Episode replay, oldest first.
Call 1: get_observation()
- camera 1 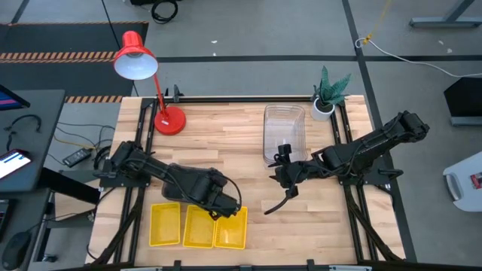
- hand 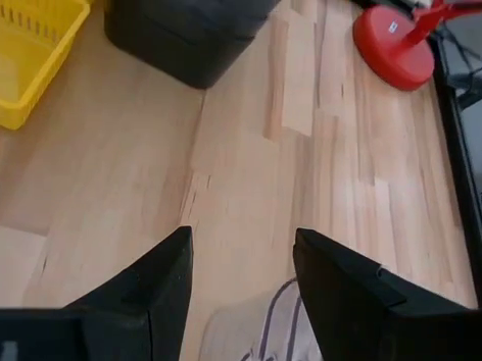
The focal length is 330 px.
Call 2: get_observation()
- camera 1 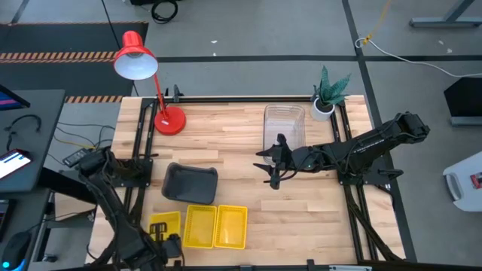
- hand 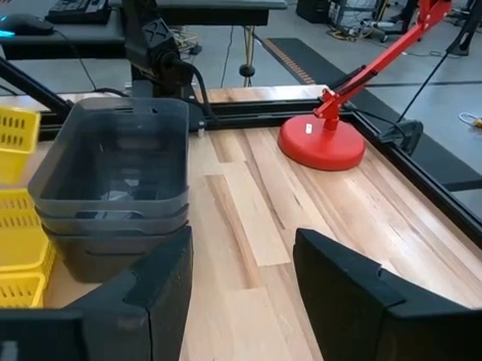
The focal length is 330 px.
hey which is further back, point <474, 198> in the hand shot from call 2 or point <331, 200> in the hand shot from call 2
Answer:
point <474, 198> in the hand shot from call 2
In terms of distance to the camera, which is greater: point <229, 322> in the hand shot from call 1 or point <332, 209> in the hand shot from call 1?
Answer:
point <332, 209> in the hand shot from call 1
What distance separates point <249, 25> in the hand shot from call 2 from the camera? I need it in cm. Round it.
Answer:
90cm
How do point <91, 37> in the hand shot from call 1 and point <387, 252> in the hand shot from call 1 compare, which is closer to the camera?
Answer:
point <91, 37> in the hand shot from call 1
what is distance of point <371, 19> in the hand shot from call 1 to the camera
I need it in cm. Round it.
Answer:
52cm
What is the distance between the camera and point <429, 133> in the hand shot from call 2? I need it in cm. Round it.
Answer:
243cm
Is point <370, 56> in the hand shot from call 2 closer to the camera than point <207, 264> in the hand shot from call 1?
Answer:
no
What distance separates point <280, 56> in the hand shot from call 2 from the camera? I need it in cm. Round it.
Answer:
341cm
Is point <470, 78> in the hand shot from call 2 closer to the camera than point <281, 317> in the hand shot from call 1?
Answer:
no
